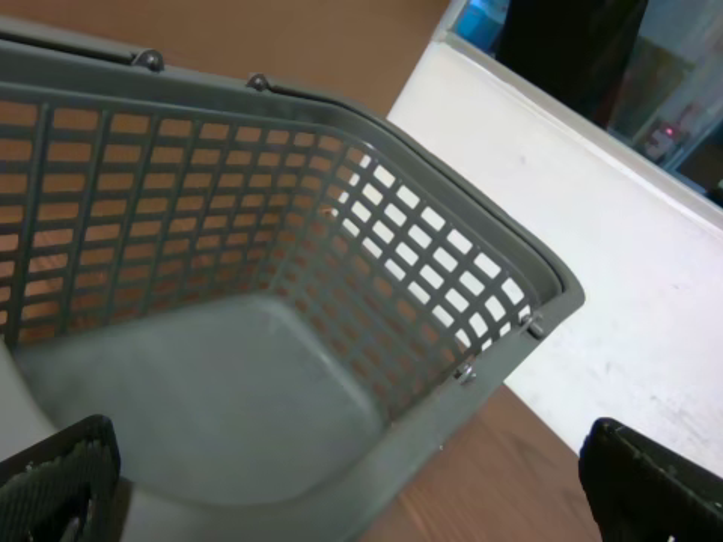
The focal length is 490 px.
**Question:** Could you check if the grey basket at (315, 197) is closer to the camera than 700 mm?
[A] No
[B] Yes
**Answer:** [B]

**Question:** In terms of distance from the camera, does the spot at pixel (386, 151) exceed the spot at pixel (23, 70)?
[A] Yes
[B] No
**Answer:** [A]

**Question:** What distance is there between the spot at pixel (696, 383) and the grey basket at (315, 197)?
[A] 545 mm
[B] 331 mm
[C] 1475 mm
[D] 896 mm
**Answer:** [A]

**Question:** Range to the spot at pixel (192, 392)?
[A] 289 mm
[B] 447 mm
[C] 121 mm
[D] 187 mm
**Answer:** [B]

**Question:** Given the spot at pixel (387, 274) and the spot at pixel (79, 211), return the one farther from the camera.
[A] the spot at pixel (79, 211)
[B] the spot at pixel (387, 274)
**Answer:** [B]

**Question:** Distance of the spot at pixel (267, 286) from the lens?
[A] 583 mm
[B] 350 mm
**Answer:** [A]

